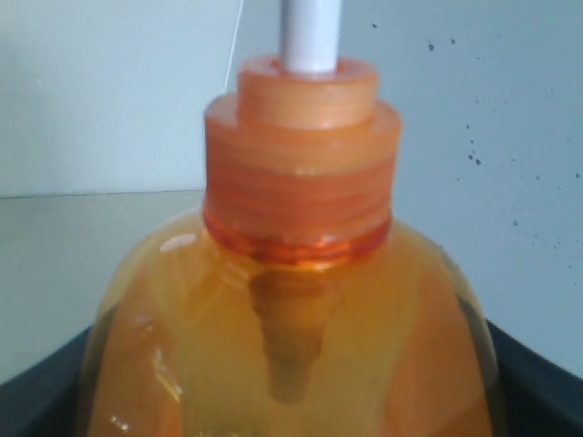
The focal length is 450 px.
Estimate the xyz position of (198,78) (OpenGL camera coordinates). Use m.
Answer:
(-0.169, 0.224, -0.828)

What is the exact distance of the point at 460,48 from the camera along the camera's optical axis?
48.8 cm

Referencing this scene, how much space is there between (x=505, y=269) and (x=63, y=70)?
0.667 m

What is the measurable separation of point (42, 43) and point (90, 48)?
0.218 feet

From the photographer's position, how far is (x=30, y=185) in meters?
0.759

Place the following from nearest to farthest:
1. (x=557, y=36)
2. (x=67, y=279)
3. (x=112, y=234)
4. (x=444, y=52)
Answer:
(x=557, y=36), (x=444, y=52), (x=67, y=279), (x=112, y=234)

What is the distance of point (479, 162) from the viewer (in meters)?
0.480

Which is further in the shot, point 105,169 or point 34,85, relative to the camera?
point 105,169

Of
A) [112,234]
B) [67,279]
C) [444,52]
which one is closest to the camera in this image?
[444,52]

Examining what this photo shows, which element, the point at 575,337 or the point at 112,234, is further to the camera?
the point at 112,234

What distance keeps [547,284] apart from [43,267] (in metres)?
0.616

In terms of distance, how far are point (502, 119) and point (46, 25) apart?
0.619 m

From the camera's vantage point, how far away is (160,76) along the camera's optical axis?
0.786 m

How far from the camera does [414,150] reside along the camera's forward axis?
1.779 feet

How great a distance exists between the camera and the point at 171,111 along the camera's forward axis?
83.3cm

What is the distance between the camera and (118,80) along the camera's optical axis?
0.747 metres

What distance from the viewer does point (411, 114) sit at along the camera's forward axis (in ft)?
1.779

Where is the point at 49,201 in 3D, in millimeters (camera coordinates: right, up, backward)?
(-411, -2, -774)

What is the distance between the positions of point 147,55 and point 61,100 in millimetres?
153

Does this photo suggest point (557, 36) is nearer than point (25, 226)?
Yes

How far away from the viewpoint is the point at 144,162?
0.857 m

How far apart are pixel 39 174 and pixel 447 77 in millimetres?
654

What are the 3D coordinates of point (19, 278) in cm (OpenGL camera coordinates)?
(-35.4, -10.2, -59.4)
